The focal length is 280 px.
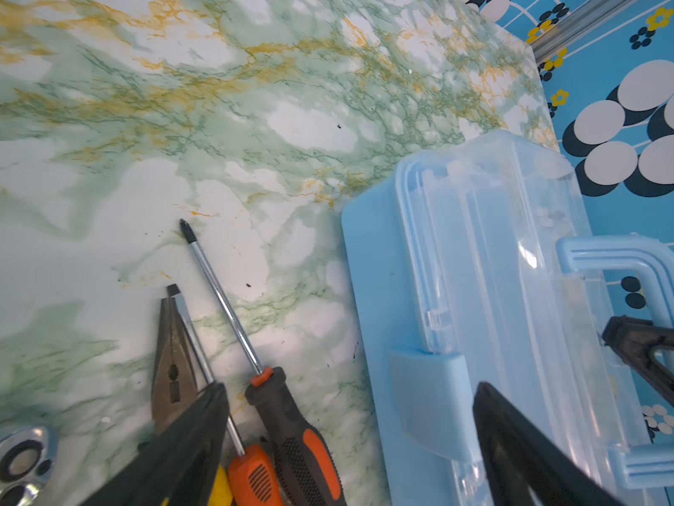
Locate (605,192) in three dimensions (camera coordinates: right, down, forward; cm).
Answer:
(53.0, -11.1, 52.5)

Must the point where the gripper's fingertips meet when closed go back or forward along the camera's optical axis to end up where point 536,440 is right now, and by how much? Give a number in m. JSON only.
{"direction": "back", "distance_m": 0.027}

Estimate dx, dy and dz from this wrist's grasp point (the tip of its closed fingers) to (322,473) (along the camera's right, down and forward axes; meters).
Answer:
(-0.012, 0.074, 0.075)

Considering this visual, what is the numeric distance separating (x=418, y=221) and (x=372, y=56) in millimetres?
223

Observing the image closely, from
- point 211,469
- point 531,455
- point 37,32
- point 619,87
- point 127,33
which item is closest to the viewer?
point 531,455

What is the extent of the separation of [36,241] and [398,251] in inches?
7.31

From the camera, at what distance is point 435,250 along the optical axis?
0.519 feet

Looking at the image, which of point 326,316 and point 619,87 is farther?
point 619,87

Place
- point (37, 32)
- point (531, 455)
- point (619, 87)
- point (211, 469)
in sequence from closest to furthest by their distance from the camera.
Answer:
point (531, 455)
point (211, 469)
point (37, 32)
point (619, 87)

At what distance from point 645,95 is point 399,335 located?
663 mm

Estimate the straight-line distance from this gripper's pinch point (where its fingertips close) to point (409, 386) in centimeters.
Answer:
7.5

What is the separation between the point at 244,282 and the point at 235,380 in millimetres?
56

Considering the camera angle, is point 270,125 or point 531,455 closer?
point 531,455

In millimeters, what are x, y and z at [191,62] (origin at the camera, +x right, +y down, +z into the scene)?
(-101, -125, 195)

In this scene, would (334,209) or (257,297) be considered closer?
(257,297)

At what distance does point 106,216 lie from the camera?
16.2cm

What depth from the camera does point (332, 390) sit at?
0.702ft

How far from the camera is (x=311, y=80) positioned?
0.806 feet

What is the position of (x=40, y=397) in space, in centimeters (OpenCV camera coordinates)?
(-13.6, 6.2, 14.2)

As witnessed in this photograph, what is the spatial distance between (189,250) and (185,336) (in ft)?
0.16

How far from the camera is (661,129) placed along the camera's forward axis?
0.45 meters

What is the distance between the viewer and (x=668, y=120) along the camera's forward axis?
17.40 inches

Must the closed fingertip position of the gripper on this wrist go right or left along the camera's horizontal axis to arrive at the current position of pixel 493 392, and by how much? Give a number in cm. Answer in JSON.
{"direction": "right", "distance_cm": 4.4}

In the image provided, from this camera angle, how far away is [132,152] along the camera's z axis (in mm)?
171

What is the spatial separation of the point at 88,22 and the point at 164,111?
0.06 meters

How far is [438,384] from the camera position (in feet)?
0.47

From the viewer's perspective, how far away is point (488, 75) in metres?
0.42
